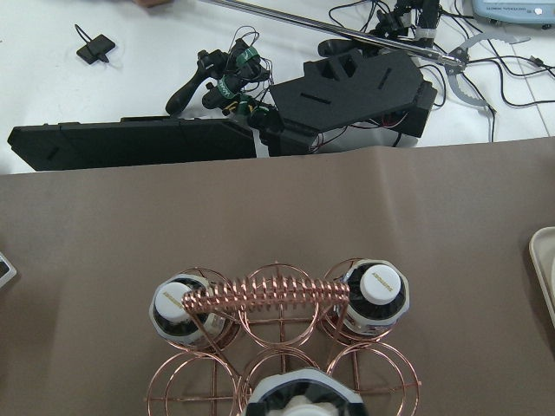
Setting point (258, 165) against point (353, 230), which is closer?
point (353, 230)

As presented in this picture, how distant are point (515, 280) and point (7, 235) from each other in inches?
28.28

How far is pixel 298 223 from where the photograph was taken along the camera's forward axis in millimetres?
582

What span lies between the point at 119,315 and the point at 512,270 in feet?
1.730

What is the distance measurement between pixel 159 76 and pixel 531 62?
0.764 meters

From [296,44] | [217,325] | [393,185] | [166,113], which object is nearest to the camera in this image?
[217,325]

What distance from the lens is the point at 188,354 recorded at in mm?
512

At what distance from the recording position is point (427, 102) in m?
0.643

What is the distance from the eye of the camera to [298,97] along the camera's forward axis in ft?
2.115

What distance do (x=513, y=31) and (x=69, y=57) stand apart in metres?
0.955

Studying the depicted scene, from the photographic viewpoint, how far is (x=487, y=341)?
50.2 cm

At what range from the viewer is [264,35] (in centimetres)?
87.6

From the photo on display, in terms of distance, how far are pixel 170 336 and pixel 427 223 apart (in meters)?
0.389

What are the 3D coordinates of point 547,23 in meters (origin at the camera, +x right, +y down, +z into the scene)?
(0.556, -0.385, 0.825)

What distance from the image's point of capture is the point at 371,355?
0.500 meters

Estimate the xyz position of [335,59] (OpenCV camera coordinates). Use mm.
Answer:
(97, -255, 682)

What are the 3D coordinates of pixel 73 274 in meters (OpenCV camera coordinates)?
(-0.286, 0.089, 0.563)

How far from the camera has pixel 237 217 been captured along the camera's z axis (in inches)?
23.21

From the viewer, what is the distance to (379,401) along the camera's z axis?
1.573ft

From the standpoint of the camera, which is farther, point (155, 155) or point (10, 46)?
point (10, 46)

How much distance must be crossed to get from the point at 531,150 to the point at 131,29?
831 millimetres

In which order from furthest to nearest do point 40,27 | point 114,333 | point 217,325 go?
point 40,27 → point 114,333 → point 217,325

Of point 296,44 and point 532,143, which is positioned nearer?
point 532,143
